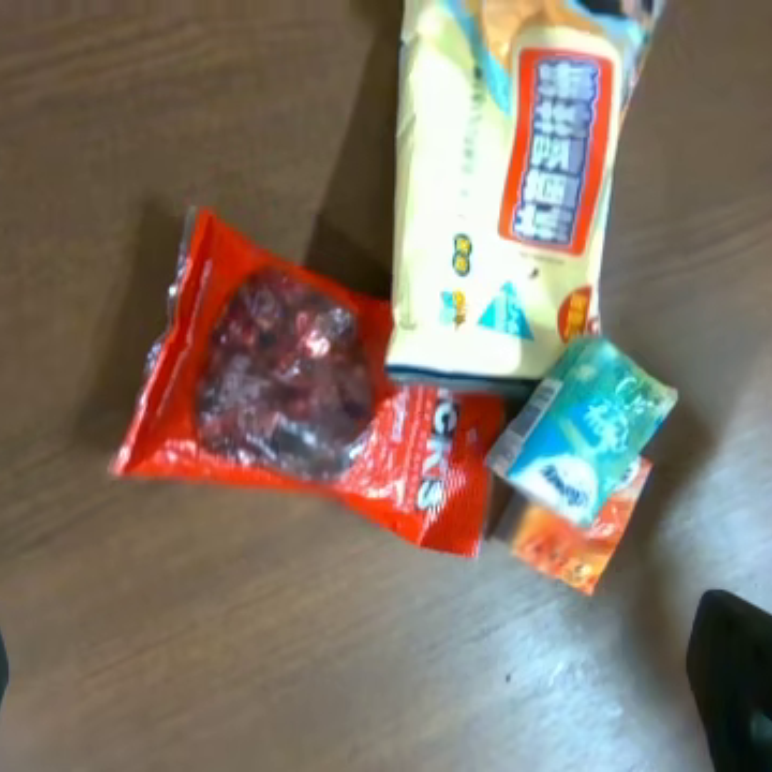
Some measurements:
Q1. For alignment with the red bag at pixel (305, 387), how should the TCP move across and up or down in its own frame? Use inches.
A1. Move the gripper 0.7 in to the left and 2.2 in down.

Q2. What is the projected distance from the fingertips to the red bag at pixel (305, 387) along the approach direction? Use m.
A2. About 0.190 m, forward only.

